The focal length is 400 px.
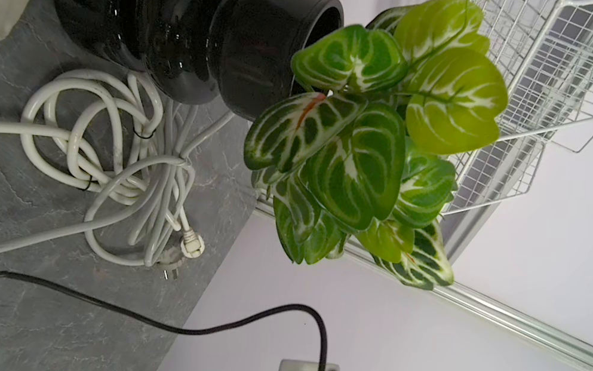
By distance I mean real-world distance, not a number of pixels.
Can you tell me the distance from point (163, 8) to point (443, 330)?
735 mm

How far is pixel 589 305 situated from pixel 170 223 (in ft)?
2.222

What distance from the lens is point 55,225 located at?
360 mm

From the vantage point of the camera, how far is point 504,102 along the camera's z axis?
13.9cm

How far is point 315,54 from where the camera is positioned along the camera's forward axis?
160mm

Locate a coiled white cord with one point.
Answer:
[116,153]

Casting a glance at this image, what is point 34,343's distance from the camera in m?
0.386

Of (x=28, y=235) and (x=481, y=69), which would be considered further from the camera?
(x=28, y=235)

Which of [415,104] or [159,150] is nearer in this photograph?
[415,104]

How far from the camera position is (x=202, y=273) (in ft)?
2.317

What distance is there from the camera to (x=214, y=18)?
26.4 centimetres

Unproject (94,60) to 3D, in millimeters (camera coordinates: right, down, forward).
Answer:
(-159, -92, 337)

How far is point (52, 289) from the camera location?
384 mm

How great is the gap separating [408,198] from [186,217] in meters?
0.399

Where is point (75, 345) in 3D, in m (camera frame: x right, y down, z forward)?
(-0.237, 0.164, 0.444)

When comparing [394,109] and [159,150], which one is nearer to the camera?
[394,109]

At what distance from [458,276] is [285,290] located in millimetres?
347

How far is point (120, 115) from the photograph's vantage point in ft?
1.249
